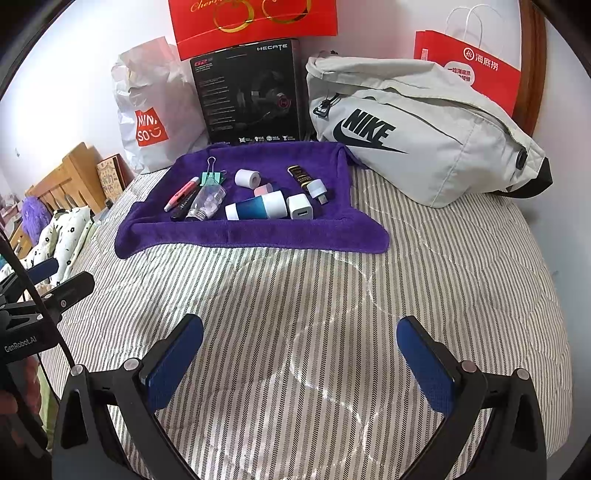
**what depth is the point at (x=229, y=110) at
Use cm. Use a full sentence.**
The distance between the lens and the point at (x=229, y=110) is 39.6 centimetres.

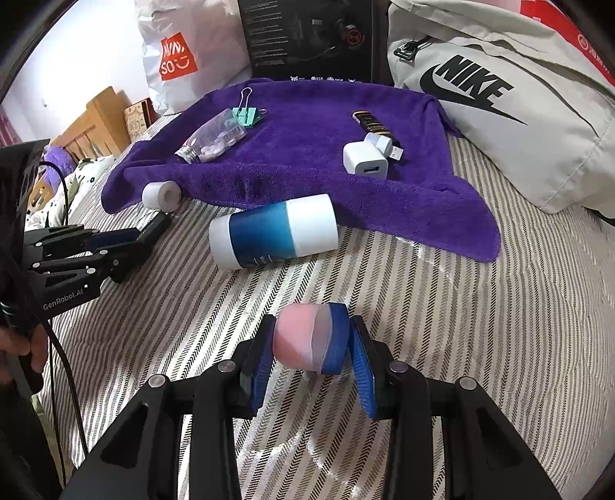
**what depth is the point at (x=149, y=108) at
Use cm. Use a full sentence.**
The distance between the lens and the point at (x=149, y=108) is 52.0 centimetres.

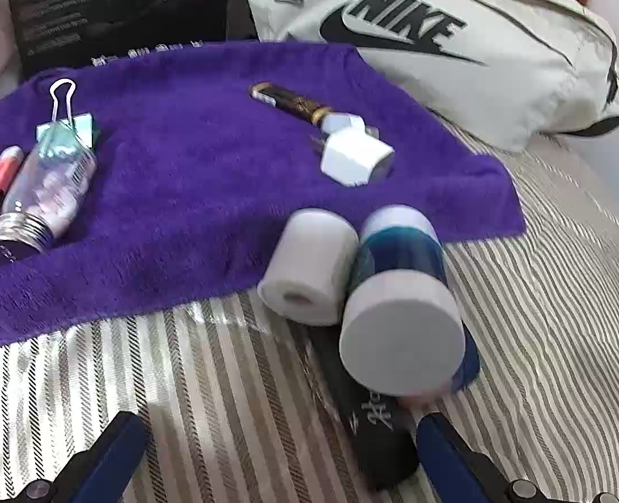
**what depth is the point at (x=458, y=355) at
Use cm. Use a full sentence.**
The distance between the lens and the point at (x=458, y=355) is 9.1 centimetres.

